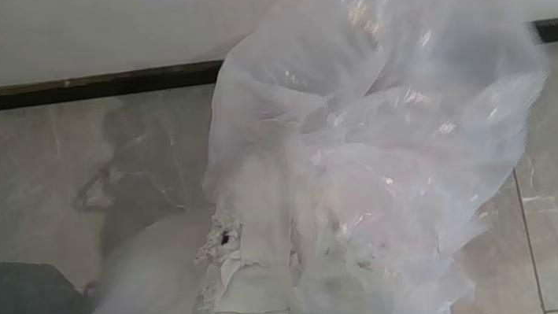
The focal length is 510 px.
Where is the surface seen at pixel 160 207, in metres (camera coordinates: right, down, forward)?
(-0.161, 0.069, 0.678)

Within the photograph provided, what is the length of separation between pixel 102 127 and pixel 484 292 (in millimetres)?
558

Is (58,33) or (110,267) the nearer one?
(58,33)

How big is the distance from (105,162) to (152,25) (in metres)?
0.211

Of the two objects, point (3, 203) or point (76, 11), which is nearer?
point (76, 11)

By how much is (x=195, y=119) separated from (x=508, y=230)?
44.3 centimetres

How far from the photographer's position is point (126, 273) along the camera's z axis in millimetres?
647

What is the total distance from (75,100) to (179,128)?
15.8 cm

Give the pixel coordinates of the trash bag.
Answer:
(375, 124)

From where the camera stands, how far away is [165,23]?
0.592 metres

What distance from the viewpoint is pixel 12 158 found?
693 millimetres

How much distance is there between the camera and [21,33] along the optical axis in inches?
22.38

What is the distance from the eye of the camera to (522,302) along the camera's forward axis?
65.5cm

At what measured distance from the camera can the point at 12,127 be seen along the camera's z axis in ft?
2.318

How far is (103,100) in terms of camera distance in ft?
2.368

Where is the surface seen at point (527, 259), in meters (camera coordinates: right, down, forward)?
(0.319, 0.133, 0.670)

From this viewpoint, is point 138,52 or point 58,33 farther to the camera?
point 138,52

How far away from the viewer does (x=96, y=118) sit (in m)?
0.714
